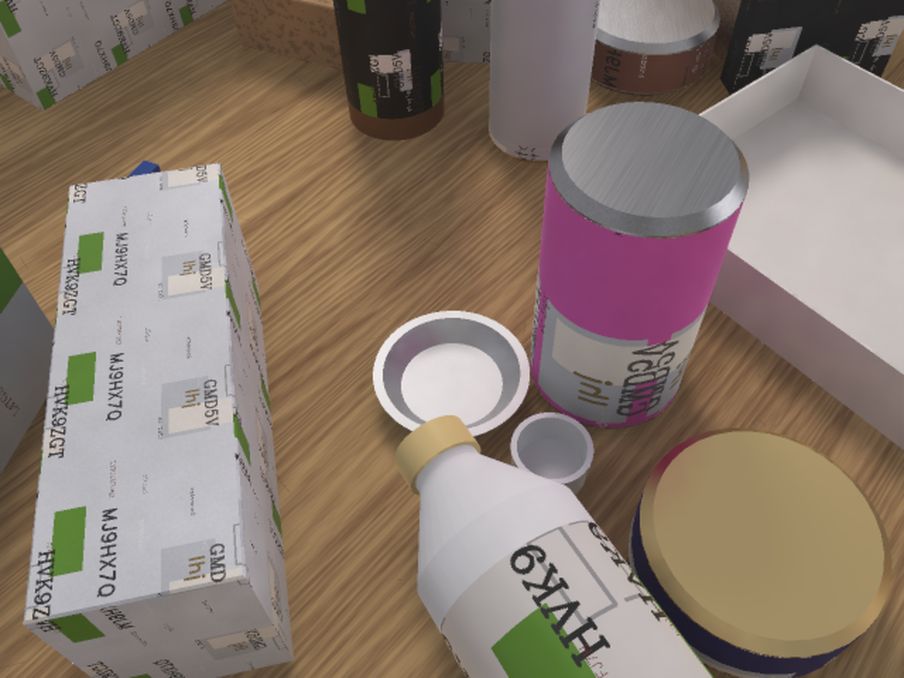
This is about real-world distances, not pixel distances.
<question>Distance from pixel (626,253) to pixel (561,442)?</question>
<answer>0.107 meters</answer>
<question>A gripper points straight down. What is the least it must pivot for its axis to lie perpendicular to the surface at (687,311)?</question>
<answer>90°</answer>
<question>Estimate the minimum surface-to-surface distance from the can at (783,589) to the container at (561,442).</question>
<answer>0.022 meters</answer>
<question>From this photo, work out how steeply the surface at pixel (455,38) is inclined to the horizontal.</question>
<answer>90°</answer>
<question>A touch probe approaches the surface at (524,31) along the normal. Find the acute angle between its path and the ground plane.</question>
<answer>0°</answer>
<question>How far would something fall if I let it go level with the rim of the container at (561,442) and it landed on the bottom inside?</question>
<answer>0.015 meters</answer>
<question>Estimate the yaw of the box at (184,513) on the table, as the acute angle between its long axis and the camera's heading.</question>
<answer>11°</answer>
